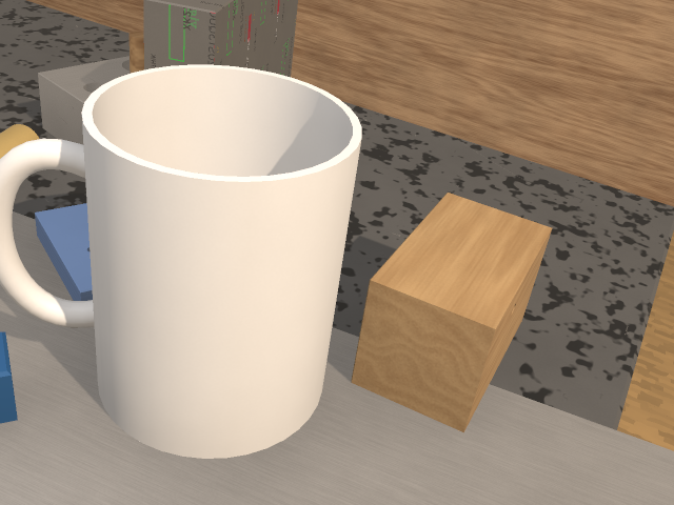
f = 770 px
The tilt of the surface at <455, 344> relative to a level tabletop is 90 degrees.
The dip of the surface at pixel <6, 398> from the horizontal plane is 90 degrees.
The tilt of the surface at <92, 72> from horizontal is 0 degrees.
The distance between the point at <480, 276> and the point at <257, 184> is 4.6 inches.
